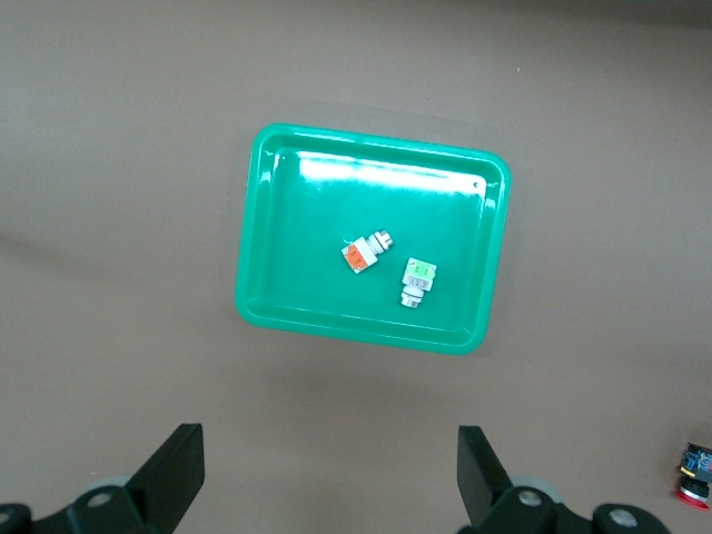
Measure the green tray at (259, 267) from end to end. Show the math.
Real span ≈ 33.2 cm
Edges: (243, 221), (498, 257)
Span in the image = √((498 - 243)² + (257 - 221)²) = 258 px
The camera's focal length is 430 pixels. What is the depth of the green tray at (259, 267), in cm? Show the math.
Depth = focal length × real span / span in the image = 430 × 33.2 / 258 = 55.3 cm
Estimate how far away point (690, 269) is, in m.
0.572
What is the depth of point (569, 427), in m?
0.597
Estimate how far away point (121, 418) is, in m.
0.616
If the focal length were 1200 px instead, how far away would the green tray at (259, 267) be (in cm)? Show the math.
Depth = focal length × real span / span in the image = 1200 × 33.2 / 258 = 154.4 cm
